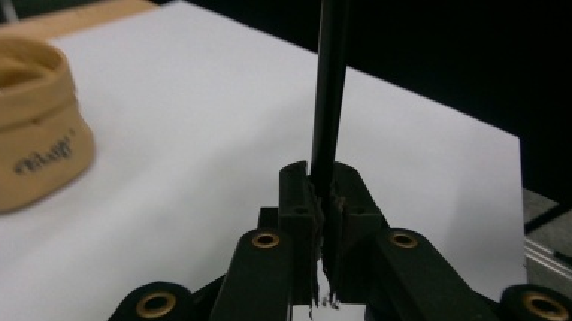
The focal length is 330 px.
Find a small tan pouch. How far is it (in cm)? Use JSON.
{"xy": [30, 144], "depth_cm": 18.3}
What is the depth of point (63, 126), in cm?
19.7
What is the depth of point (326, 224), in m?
0.093
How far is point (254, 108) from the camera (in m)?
0.328
